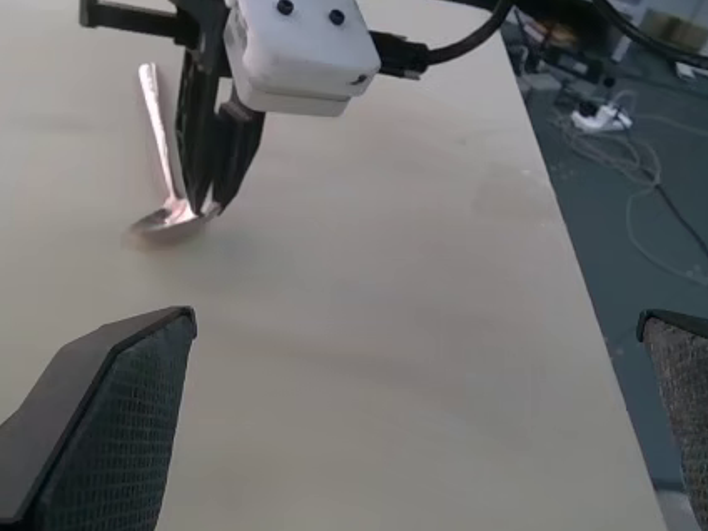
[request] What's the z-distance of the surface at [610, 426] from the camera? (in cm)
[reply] About 28.3 cm.
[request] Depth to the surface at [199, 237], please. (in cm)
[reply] About 30.8 cm from the camera.
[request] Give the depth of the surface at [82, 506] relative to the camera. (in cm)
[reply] Its depth is about 6.4 cm.
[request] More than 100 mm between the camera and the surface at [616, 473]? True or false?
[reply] true
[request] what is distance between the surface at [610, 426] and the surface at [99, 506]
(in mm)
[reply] roughly 261 mm
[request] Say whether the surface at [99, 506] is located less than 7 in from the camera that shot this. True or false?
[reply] true
